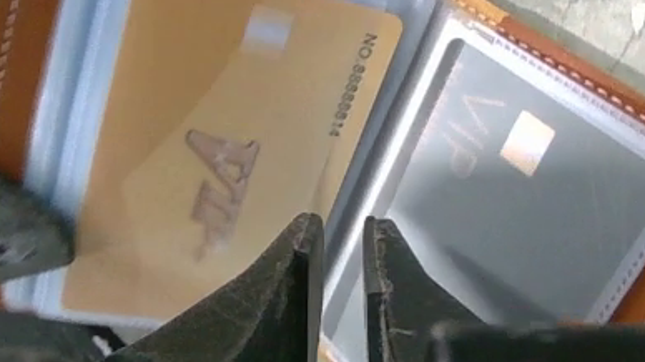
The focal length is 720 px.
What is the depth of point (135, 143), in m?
0.146
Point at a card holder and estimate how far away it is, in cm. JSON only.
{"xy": [576, 206], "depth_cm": 13.7}
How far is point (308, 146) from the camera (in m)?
0.155
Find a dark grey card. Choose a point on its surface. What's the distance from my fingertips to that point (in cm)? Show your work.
Where the fingertips would meet: at (342, 236), depth ≈ 14.9 cm
Dark grey card: at (531, 203), depth ≈ 14.2 cm
Ahead = object depth - fingertip depth = 14.2 - 14.9 = -0.7 cm
Right of the fingertips ≈ 3.7 cm
Down from the fingertips ≈ -0.7 cm
Total distance = sqrt(ahead^2 + right^2 + down^2) = sqrt((-0.7)^2 + 3.7^2 + (-0.7)^2) = 3.8 cm
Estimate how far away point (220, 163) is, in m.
0.151
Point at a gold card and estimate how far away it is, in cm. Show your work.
Pixel: (251, 57)
Edge pixels: (102, 125), (336, 190)
Apparent span = sqrt((336 - 102)^2 + (190 - 125)^2) = 243 px
True span ≈ 5.1 cm
Depth = focal length * true span / apparent span = 720 * 5.1 / 243 = 15.1 cm
